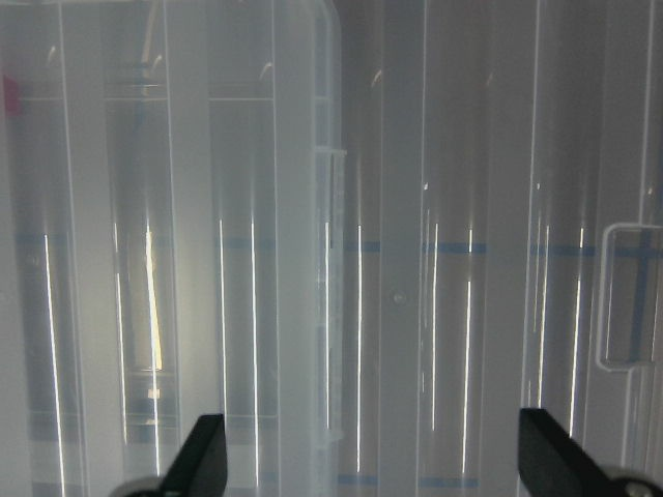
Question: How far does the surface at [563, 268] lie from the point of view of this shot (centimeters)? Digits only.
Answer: 46.2

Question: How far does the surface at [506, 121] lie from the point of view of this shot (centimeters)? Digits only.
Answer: 44.8

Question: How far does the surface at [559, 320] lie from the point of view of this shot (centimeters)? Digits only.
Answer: 46.8

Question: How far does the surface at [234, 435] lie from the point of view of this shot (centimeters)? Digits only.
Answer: 33.0

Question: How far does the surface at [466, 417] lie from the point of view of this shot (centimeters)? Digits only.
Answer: 48.0

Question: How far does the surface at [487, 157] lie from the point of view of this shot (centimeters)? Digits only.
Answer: 45.1

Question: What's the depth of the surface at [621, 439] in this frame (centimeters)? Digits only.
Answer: 48.0

